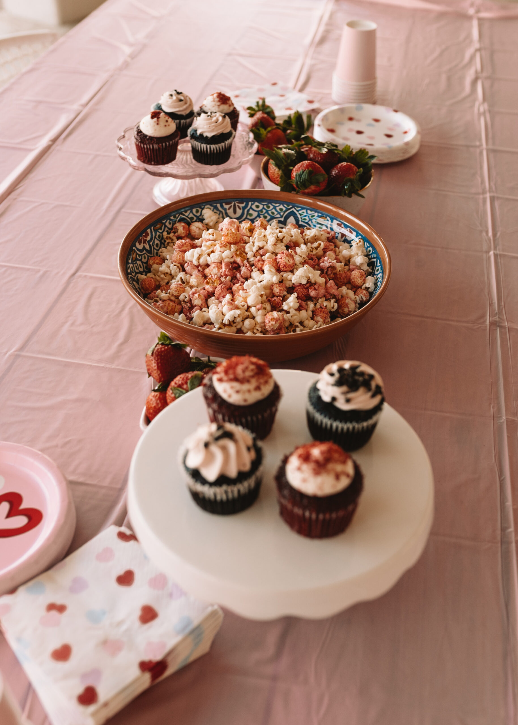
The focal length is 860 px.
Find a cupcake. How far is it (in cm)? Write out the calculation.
Position in the image: (318, 489)
Opposite edges: (314, 538), (323, 441)
Size in pixels = sqrt((323 - 314)^2 + (538 - 441)^2) = 97 px
Real size ≈ 8.0 cm
Distance from the camera = focal length * real size / size in pixels = 860 * 8.0 / 97 = 70.9 cm
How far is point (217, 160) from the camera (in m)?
1.17
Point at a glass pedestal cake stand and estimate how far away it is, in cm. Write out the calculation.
Position in the image: (186, 167)
Opposite edges: (133, 168), (252, 158)
Size in pixels = sqrt((252 - 133)^2 + (168 - 158)^2) = 119 px
Real size ≈ 16.8 cm
Distance from the camera = focal length * real size / size in pixels = 860 * 16.8 / 119 = 121.4 cm
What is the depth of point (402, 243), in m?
1.21
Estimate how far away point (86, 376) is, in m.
0.99
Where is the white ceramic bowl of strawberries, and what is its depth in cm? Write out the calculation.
Position in the image: (337, 201)
Opposite edges: (260, 176), (363, 202)
Size in pixels = sqrt((363 - 260)^2 + (202 - 176)^2) = 106 px
Real size ≈ 14.0 cm
Distance from the camera = focal length * real size / size in pixels = 860 * 14.0 / 106 = 113.6 cm
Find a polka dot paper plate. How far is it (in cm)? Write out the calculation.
Position in the image: (370, 130)
Opposite edges: (315, 119), (420, 140)
Size in pixels = sqrt((420 - 315)^2 + (140 - 119)^2) = 107 px
Real size ≈ 17.5 cm
Distance from the camera = focal length * real size / size in pixels = 860 * 17.5 / 107 = 140.7 cm
